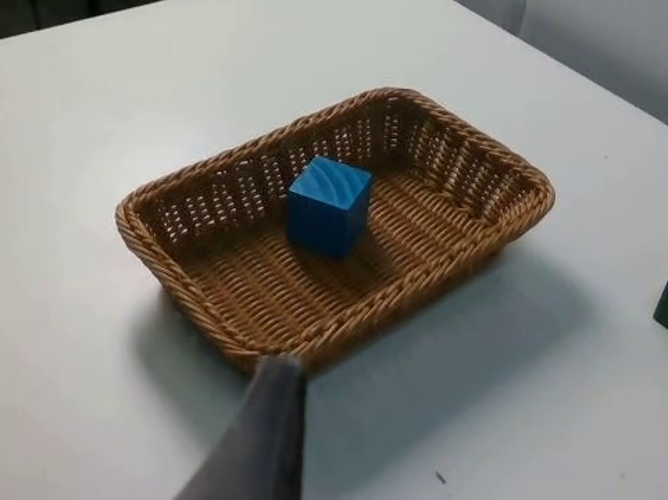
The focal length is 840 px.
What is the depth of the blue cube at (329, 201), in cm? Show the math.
Physical span ≈ 7.1 cm
Edge pixels: (314, 250), (341, 164)
Span in pixels = sqrt((341 - 314)^2 + (250 - 164)^2) = 90 px
Depth = focal length * physical span / span in pixels = 840 * 7.1 / 90 = 66.3 cm
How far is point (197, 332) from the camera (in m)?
0.605
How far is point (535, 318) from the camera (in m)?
0.634
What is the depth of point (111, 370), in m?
0.575
